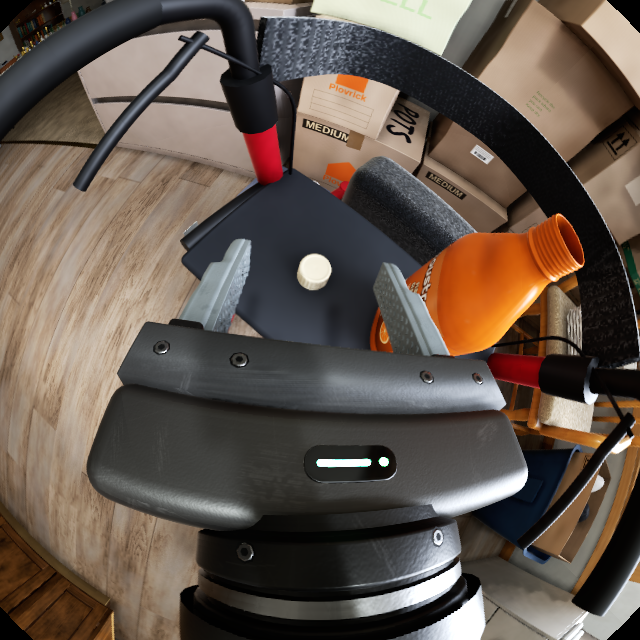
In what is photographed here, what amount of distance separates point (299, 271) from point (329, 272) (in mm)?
35

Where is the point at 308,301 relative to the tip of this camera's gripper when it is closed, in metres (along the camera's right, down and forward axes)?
(-0.012, 0.010, 0.166)

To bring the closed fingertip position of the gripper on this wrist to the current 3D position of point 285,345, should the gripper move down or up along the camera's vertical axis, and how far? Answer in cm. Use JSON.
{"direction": "down", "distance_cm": 3.9}

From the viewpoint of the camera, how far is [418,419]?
56 mm

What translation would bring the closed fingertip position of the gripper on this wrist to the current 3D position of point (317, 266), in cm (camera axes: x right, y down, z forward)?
(0.0, -3.1, 15.3)

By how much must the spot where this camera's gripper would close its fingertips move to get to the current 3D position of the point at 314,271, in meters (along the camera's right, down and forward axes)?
(-0.004, -0.024, 0.151)

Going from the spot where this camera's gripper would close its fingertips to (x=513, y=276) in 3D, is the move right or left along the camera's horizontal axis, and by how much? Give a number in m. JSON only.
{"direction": "right", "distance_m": 0.118}

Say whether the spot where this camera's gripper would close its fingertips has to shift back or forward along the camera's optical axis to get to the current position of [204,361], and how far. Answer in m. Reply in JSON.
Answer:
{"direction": "back", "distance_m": 0.092}

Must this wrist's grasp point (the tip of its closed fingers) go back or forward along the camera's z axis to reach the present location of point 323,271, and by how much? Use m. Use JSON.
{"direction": "forward", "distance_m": 0.153}

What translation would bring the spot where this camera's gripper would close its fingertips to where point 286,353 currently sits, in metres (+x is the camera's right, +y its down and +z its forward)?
(-0.006, 0.041, -0.085)

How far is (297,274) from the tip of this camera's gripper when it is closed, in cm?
17.3

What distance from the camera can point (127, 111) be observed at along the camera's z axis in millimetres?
105

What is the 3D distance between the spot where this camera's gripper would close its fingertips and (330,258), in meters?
0.19

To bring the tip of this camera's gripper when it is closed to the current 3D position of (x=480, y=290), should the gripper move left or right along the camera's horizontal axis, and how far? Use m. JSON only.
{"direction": "right", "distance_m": 0.105}

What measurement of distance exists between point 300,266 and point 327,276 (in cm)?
3.4

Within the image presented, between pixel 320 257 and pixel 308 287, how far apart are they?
0.04m

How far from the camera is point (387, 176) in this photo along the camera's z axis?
0.43 metres

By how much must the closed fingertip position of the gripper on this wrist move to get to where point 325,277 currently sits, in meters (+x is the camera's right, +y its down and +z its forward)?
(0.009, -0.017, 0.151)

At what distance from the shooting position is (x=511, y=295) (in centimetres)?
12.7

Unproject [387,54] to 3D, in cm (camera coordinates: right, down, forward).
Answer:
(8.8, -34.8, 20.2)
